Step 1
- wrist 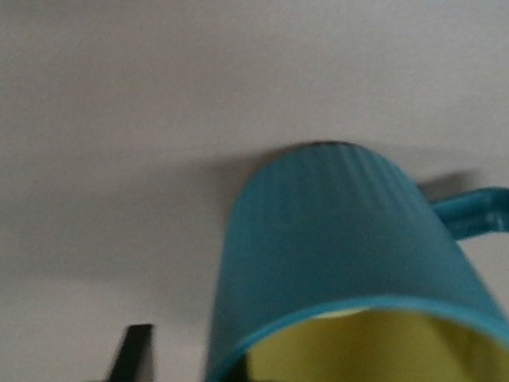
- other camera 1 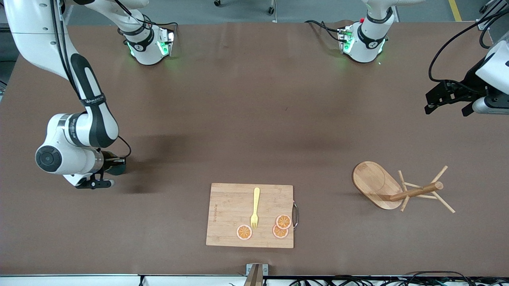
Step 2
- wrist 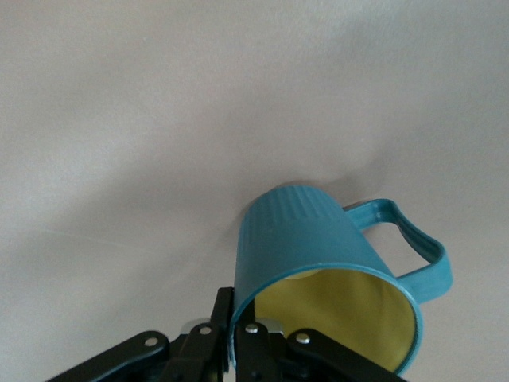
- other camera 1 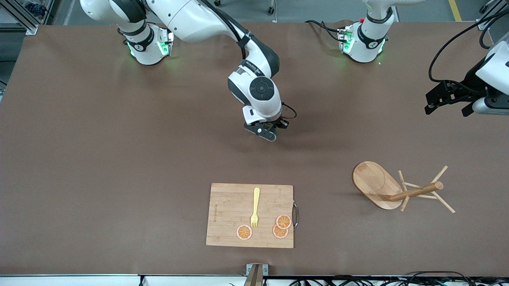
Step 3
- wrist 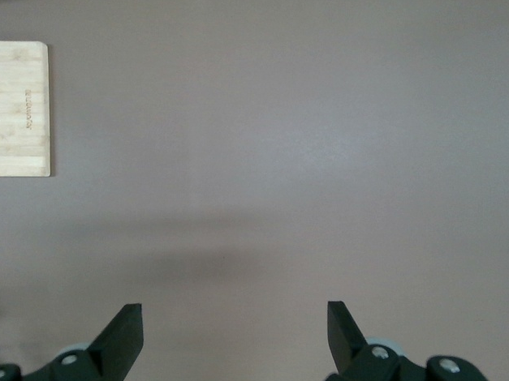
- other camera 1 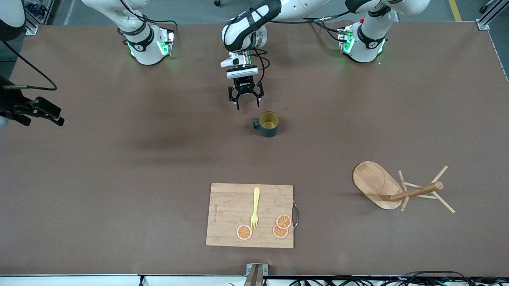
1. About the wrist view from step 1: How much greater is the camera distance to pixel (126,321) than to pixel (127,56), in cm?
4.6
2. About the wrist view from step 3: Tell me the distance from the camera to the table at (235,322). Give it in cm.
58.0
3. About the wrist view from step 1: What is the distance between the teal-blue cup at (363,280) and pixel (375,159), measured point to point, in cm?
7.7
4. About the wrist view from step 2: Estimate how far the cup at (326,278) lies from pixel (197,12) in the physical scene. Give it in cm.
19.1
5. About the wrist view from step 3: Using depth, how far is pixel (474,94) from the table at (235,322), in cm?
59.5
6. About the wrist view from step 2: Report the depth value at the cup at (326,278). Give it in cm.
21.3
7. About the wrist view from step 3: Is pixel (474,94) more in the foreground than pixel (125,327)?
no
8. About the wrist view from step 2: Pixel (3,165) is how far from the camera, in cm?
22.2
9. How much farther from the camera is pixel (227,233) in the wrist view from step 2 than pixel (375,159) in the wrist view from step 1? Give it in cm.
2.9
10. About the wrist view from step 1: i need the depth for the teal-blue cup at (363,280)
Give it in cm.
12.5
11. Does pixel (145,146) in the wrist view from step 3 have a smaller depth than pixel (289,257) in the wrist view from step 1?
no
